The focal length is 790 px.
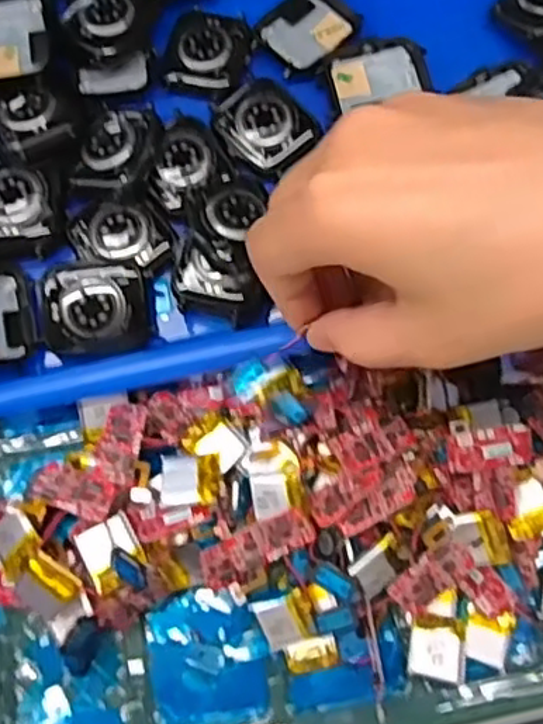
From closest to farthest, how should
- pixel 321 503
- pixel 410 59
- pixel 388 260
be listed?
pixel 388 260, pixel 321 503, pixel 410 59

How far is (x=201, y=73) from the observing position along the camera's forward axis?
0.333 m

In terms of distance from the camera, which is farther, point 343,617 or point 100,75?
point 100,75

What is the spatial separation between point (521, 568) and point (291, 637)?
8.5 cm

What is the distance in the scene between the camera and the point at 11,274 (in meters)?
0.320

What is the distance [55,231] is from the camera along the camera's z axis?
1.042 feet

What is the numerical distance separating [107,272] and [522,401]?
0.548ft

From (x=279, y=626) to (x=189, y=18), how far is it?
252 mm

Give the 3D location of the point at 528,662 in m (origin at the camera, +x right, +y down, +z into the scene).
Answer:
(0.091, 0.104, 0.306)

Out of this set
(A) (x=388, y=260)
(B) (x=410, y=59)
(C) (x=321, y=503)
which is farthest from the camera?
(B) (x=410, y=59)

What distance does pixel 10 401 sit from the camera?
296 mm

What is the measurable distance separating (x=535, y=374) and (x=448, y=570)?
0.080 metres

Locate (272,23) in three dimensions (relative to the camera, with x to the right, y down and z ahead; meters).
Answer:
(0.000, -0.155, 0.341)

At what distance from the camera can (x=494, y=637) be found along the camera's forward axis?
0.997 ft

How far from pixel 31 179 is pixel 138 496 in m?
0.132

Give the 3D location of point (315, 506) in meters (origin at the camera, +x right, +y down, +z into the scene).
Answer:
(0.015, 0.048, 0.290)

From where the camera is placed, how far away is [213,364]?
1.038 feet

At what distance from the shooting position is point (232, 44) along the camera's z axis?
13.17 inches

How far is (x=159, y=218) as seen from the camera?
319 mm

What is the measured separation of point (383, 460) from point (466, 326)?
3.61 inches

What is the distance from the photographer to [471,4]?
1.125ft

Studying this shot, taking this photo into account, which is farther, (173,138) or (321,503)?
(173,138)

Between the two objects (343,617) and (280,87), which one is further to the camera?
(280,87)
